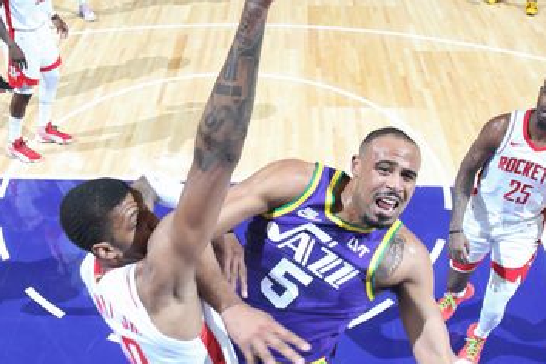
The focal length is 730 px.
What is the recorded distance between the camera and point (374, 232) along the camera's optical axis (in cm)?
271

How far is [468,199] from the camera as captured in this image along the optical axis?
12.6ft

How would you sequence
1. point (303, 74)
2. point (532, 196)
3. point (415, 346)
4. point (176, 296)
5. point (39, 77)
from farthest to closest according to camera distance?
1. point (303, 74)
2. point (39, 77)
3. point (532, 196)
4. point (415, 346)
5. point (176, 296)

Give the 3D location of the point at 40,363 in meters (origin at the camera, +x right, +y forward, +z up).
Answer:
(-1.33, 4.10, -1.03)

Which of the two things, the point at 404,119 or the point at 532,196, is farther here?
the point at 404,119

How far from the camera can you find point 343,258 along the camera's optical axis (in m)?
2.69

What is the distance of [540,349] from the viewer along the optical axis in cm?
428

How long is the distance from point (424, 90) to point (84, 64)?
3403 mm

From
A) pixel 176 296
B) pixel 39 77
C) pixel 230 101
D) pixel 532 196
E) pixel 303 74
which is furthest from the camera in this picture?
pixel 303 74

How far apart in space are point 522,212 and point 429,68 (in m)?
3.76

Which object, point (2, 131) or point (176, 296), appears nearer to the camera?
point (176, 296)

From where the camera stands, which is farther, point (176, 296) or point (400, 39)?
point (400, 39)

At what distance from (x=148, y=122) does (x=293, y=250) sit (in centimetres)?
392

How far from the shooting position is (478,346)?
4.14 metres

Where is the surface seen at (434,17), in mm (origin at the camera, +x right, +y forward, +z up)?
(1828, 8398, 1870)

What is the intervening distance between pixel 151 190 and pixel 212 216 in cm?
178

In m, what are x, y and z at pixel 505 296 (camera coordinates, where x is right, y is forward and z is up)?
(1.23, 3.94, -0.61)

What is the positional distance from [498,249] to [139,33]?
5.24 metres

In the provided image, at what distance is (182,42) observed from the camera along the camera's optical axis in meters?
7.79

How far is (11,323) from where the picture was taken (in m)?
4.35

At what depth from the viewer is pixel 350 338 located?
4318 mm

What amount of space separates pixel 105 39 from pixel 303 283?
228 inches

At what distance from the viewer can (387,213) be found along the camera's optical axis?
2.59 meters
